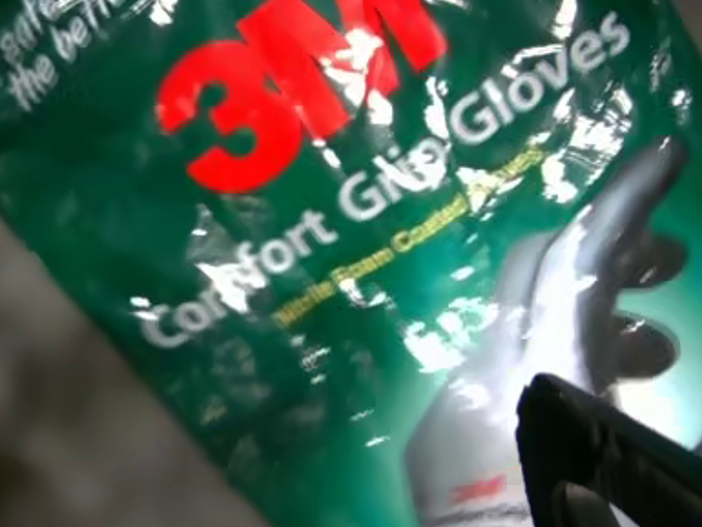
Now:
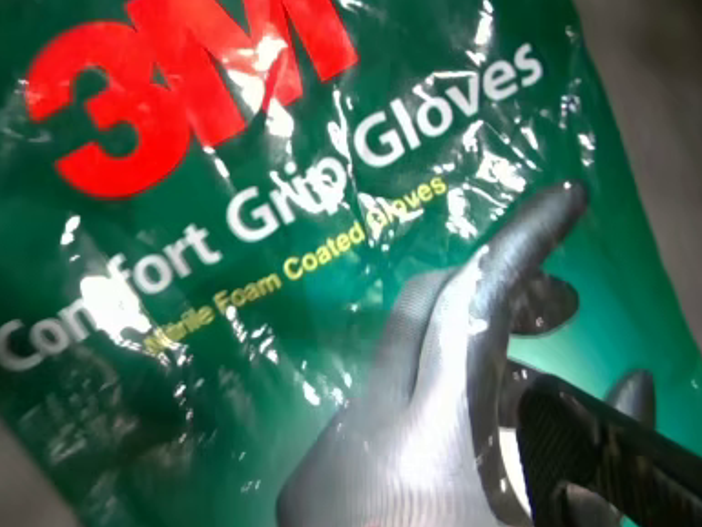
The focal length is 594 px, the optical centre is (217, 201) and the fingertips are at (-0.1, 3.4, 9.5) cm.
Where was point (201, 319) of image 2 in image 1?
[322, 293]
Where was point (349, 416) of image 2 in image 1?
[466, 373]
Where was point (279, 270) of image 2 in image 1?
[391, 244]
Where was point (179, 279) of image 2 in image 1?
[301, 259]
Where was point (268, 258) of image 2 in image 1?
[380, 234]
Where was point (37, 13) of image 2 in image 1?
[162, 41]
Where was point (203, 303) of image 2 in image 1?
[323, 278]
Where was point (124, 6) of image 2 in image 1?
[236, 26]
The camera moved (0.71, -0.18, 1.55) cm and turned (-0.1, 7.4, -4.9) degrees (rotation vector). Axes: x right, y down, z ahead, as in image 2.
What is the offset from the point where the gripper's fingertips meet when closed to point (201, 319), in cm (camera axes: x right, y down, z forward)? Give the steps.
Match in image 1: (322, 293)
Lens distortion: small
Corrected for the turn = (322, 293) rotated by (0.1, -7.4, 4.9) degrees = (236, 296)
Parallax in x = 236 - 201 = 35 px
Pixels from centre = 236 - 217 = 19 px
Depth = (focal length · move right - pixels from centre · move ahead) / parallax = (594 · 0.71 - 19 · 1.55) / 35 = (421.74 - 29.45) / 35 = 392.29 / 35 = 11.2 cm
Right of the camera = (x - centre x) · depth / focal length = (201 - 217) · 11.2 / 594 = -0.3 cm
Down from the camera = (y - centre y) · depth / focal length = (319 - 201) · 11.2 / 594 = 2.2 cm
Offset = (right, down, depth) - fingertips = (-0.3, 2.2, 11.2) - (-0.1, 3.4, 9.5) = (-0.2, -1.2, 1.7) cm
Between the fingers? no
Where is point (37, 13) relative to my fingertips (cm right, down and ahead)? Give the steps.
Match in image 1: (162, 41)
Lens distortion: small
Corrected for the turn = (162, 41) rotated by (0.1, -7.4, 4.9) degrees = (98, 29)
Parallax in x = 98 - 37 = 61 px
Pixels from centre = 98 - 217 = -119 px
Depth = (focal length · move right - pixels from centre · move ahead) / parallax = (594 · 0.71 - (-119) · 1.55) / 61 = (421.74 - (-184.45)) / 61 = 606.19 / 61 = 9.9 cm
Right of the camera = (x - centre x) · depth / focal length = (37 - 217) · 9.9 / 594 = -3.0 cm
Down from the camera = (y - centre y) · depth / focal length = (13 - 201) · 9.9 / 594 = -3.1 cm
Offset = (right, down, depth) - fingertips = (-3.0, -3.1, 9.9) - (-0.1, 3.4, 9.5) = (-2.9, -6.5, 0.4) cm
Between the fingers? no
